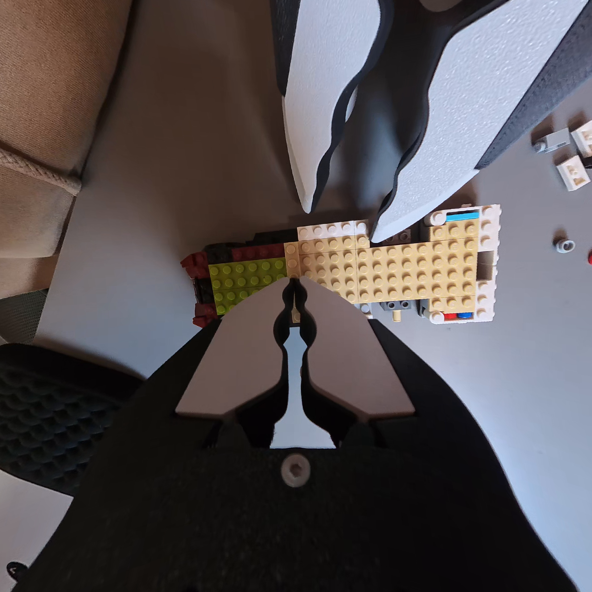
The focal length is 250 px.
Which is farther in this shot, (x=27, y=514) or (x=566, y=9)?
(x=27, y=514)

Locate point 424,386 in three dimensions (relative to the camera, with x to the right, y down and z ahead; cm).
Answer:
(3.6, 2.6, 7.0)

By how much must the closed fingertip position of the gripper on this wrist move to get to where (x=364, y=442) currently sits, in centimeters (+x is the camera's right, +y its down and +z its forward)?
(1.6, 4.2, -8.7)

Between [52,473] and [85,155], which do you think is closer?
[85,155]

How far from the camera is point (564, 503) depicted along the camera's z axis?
0.182 metres

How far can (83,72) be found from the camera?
13.0 centimetres

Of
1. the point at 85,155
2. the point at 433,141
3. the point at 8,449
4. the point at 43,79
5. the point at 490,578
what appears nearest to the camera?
the point at 490,578

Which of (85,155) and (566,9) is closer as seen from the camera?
(566,9)

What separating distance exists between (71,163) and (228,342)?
0.162 m

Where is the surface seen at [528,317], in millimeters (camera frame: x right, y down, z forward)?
(147, 14, 157)

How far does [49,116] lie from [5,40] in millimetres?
28

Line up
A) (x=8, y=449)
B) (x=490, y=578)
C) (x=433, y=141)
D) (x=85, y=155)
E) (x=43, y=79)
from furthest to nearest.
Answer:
(x=8, y=449), (x=85, y=155), (x=43, y=79), (x=433, y=141), (x=490, y=578)

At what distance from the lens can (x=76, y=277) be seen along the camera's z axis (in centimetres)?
19.0

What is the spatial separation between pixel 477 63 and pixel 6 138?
0.638ft

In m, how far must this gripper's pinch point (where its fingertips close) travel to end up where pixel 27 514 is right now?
0.385

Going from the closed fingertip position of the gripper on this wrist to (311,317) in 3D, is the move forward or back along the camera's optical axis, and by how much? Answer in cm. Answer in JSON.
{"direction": "back", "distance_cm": 4.6}

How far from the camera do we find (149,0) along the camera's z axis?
144 mm

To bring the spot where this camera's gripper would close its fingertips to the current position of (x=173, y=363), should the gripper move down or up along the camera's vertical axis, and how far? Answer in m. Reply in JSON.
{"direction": "down", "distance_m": 0.029}

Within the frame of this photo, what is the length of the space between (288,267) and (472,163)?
3.64 inches

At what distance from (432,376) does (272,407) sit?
0.048 metres

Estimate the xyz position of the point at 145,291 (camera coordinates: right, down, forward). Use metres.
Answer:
(-0.113, -0.004, 0.186)

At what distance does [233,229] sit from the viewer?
16.8cm

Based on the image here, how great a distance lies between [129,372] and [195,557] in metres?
0.206

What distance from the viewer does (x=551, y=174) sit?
13.8 centimetres

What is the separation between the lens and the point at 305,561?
3.9 cm

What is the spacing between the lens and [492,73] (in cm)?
7.1

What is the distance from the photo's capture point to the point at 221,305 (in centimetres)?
15.5
